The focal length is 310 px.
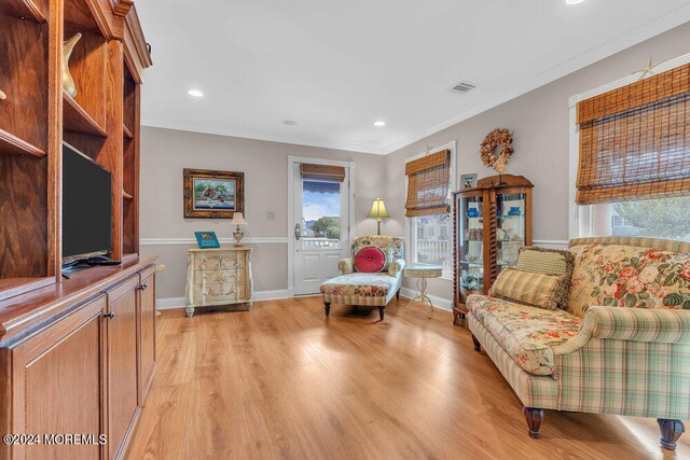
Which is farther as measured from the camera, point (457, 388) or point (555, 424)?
point (457, 388)

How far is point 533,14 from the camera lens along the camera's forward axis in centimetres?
206

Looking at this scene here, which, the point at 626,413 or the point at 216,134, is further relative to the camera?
the point at 216,134

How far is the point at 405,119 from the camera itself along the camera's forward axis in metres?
3.98

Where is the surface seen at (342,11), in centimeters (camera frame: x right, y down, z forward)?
(-2, -144, 204)

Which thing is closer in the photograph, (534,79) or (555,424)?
(555,424)

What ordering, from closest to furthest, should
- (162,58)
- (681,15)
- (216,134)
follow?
(681,15)
(162,58)
(216,134)

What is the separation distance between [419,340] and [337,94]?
2.61m

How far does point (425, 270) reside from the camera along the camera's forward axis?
359cm

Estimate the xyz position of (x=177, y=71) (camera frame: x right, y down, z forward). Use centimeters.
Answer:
(-151, -143, 279)

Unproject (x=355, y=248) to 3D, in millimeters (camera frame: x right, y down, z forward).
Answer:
(148, 265, 4477)

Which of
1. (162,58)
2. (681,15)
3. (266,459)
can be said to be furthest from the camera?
(162,58)

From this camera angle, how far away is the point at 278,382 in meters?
2.15

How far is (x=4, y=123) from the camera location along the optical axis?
960 mm

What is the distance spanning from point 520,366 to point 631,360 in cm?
49

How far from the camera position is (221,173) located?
14.1 feet

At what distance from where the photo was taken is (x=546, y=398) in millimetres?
1578

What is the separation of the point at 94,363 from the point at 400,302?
3.85 metres

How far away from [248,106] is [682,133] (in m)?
3.71

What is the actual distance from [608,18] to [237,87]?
119 inches

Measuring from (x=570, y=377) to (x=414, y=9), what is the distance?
233 cm

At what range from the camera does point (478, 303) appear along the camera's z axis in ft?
8.29

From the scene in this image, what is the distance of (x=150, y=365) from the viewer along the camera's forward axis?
1999 millimetres
